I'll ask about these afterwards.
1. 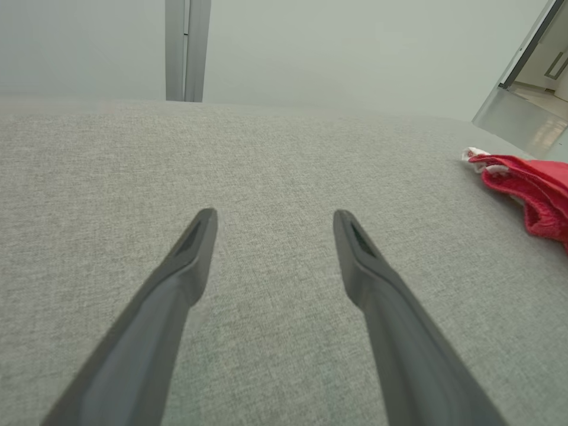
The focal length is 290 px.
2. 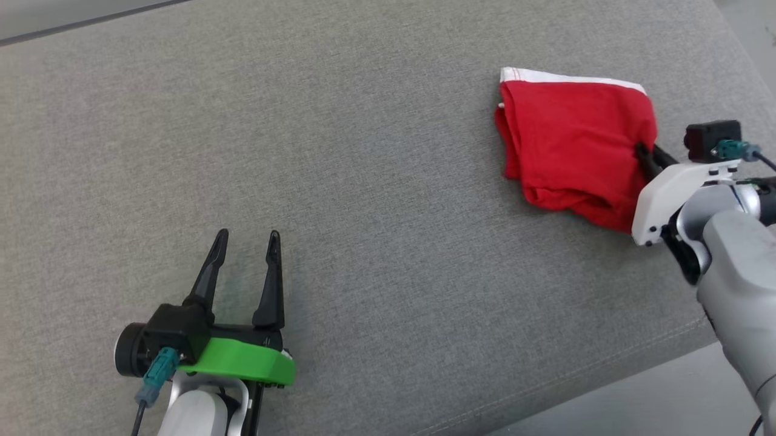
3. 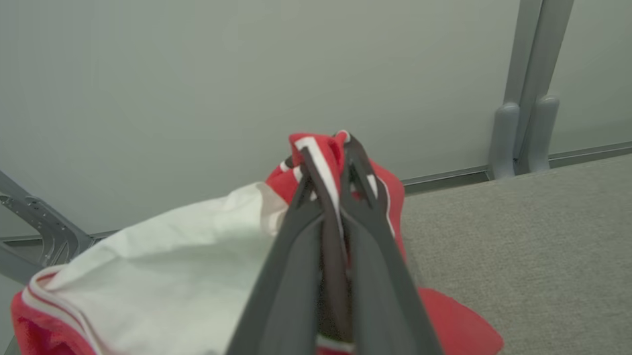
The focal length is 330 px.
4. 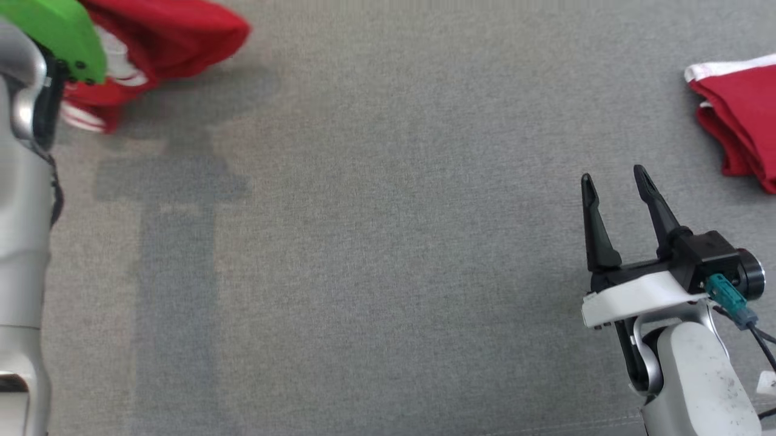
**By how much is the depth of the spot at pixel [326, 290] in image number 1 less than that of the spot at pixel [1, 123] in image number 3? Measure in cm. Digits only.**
42.4

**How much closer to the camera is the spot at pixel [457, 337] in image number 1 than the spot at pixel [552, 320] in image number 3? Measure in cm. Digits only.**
7.0

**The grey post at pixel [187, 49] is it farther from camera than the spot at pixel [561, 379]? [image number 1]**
Yes.

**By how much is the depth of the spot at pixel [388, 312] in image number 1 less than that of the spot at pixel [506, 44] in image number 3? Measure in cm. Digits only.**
37.9

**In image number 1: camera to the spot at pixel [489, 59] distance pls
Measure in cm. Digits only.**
86.2

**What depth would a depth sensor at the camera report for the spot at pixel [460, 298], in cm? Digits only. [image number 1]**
17.8

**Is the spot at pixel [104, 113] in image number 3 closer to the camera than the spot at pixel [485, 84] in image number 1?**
Yes.

